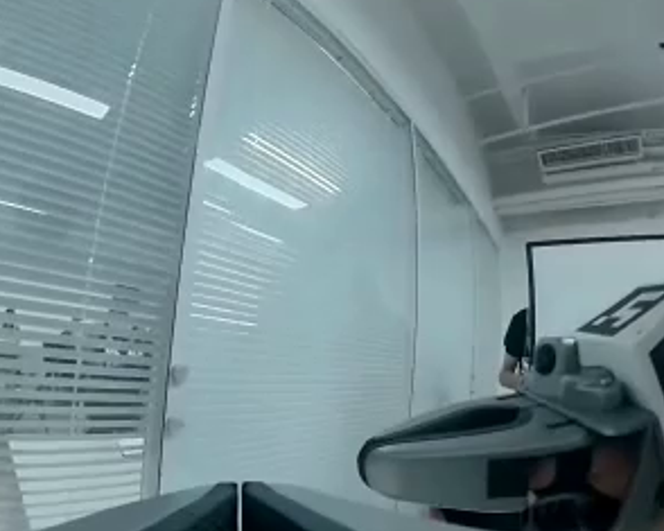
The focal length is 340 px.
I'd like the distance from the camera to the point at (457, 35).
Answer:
I'd estimate 2262 mm.
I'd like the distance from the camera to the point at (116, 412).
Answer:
I'd estimate 443 mm.
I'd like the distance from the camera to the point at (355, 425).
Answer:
I'd estimate 1037 mm.
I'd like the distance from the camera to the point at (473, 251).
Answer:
I'd estimate 2397 mm.
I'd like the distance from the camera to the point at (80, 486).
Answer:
I'd estimate 367 mm.
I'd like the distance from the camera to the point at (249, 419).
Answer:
I'd estimate 676 mm.
